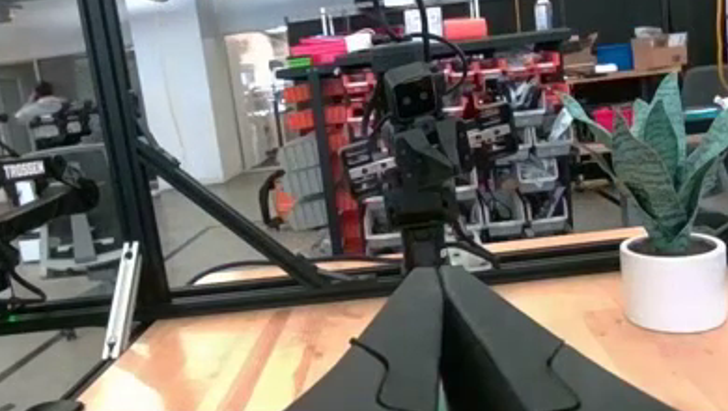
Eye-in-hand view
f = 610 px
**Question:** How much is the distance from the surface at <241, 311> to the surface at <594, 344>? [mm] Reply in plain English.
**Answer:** The surface at <241, 311> and the surface at <594, 344> are 434 mm apart.

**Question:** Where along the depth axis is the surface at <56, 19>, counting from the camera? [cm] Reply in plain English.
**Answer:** The depth of the surface at <56, 19> is 479 cm.

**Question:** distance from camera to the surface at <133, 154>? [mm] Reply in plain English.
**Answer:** The camera sees the surface at <133, 154> at a depth of 756 mm.

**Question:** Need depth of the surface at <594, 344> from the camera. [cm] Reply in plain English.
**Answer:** The surface at <594, 344> appears at a camera distance of 57 cm.

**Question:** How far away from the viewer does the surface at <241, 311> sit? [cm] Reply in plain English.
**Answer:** The surface at <241, 311> sits 79 cm from the camera.

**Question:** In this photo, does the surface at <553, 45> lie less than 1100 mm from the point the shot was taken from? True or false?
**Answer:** false

